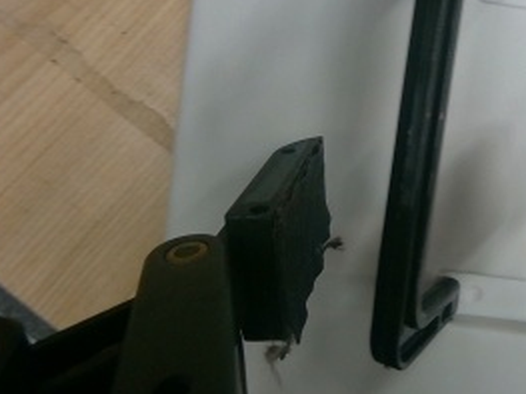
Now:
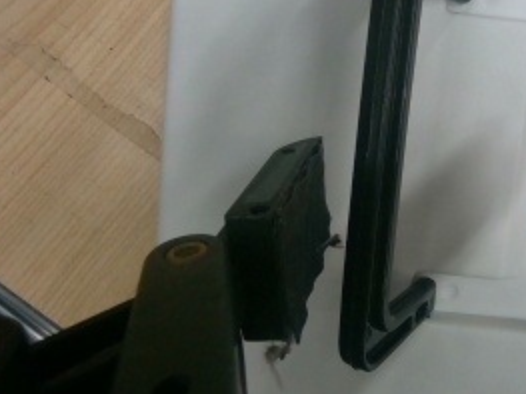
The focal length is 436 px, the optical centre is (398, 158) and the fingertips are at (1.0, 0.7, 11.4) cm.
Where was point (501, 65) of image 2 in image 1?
out of view
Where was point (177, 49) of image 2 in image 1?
[195, 32]
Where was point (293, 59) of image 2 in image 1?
[316, 45]
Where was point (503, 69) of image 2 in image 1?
out of view
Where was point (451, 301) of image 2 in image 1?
[474, 303]
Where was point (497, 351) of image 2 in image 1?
[521, 356]
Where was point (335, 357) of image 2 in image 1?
[364, 354]
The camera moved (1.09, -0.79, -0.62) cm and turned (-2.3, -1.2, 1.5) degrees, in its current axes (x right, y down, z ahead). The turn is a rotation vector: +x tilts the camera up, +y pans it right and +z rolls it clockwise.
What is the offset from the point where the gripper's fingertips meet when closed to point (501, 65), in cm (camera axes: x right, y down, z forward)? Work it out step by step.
Match in image 1: out of view, so can't triangulate
Depth by eye ≈ 14.3 cm
Right of the camera = (x - centre x) · depth / focal length = (501 - 398) · 14.3 / 436 = 3.4 cm
Down from the camera = (y - centre y) · depth / focal length = (65 - 158) · 14.3 / 436 = -3.1 cm
From the fingertips = (right, down, depth) - fingertips = (3.4, -3.1, 14.3) - (1.0, 0.7, 11.4) = (2.4, -3.8, 2.9) cm
If I closed now, would that point be between the fingertips? no
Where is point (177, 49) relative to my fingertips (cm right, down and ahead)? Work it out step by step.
Match in image 1: (195, 32)
Lens distortion: small
Without the rotation = (195, 32) rotated by (2.3, 1.2, -1.5) degrees = (200, 19)
Disparity in y = 19 - 49 = -30 px
Pixels from centre = 19 - 158 = -139 px
Depth = (focal length · move down - pixels from centre · move ahead) / disparity = (436 · (-0.79) - (-139) · (-0.62)) / (-30) = (-344.44 - 86.18) / (-30) = -430.62 / (-30) = 14.4 cm
Right of the camera = (x - centre x) · depth / focal length = (177 - 398) · 14.4 / 436 = -7.3 cm
Down from the camera = (y - centre y) · depth / focal length = (49 - 158) · 14.4 / 436 = -3.6 cm
From the fingertips = (right, down, depth) - fingertips = (-7.3, -3.6, 14.4) - (1.0, 0.7, 11.4) = (-8.3, -4.3, 3.0) cm
If I closed now, would that point be between the fingertips? no
